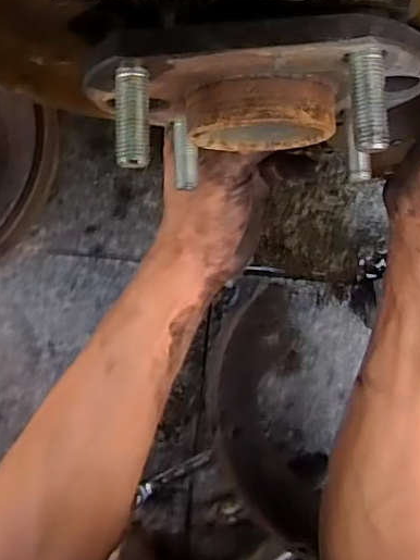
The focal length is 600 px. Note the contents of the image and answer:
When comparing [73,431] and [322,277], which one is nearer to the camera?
[73,431]

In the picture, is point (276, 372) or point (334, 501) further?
point (276, 372)

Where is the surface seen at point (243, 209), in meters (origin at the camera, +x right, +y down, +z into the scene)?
(0.020, -0.043, 0.347)

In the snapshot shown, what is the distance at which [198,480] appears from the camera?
0.58m

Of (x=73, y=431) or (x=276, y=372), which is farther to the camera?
(x=276, y=372)

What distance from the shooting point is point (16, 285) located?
59.8 centimetres

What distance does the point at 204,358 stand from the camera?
572 millimetres

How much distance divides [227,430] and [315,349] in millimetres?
103

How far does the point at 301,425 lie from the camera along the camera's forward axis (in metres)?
0.57

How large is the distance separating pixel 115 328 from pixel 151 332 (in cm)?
2.1

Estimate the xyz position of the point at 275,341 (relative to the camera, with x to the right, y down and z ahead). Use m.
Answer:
(0.058, 0.049, 0.537)

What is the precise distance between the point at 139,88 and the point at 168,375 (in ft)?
0.72

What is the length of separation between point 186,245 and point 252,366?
0.697 feet

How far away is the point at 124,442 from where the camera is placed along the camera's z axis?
37.1 centimetres

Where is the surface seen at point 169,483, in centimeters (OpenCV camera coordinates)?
(-3.3, 16.9, 57.6)

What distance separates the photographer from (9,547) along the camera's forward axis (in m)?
0.35

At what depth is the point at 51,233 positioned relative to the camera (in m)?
0.59

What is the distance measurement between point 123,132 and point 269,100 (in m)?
0.05

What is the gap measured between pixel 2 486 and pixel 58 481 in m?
0.03

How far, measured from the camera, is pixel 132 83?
0.20 m

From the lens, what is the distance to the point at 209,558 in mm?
559
